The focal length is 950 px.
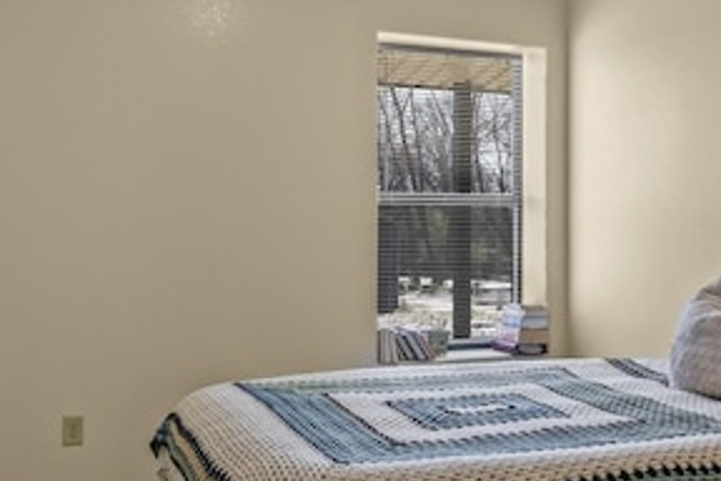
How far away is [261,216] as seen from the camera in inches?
160

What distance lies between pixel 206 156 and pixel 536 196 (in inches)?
64.3

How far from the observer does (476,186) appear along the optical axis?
4691 millimetres

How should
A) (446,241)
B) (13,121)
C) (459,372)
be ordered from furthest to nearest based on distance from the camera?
(446,241), (13,121), (459,372)

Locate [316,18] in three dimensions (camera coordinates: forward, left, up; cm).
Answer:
(415, 19, 96)

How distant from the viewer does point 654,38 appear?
391 cm

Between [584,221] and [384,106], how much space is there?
3.60 feet

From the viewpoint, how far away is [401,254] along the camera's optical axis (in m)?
4.55

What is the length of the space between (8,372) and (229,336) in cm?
86

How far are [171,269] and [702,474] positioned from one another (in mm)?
2440

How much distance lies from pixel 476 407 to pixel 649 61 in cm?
198

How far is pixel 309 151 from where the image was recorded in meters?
4.14

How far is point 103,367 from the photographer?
12.7ft

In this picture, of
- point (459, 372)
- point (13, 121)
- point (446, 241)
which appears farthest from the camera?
point (446, 241)

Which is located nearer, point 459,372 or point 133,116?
point 459,372

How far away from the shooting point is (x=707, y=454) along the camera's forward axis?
2.17m

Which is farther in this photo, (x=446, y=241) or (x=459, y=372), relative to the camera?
(x=446, y=241)

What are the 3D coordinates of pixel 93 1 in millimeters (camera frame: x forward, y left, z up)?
(3848, 1053, 950)

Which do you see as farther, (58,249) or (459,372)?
(58,249)

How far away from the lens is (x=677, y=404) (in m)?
2.71

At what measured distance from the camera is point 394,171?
178 inches

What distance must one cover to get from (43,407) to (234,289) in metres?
0.87

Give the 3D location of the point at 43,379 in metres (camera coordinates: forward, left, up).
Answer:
(3.80, 1.23, -0.54)
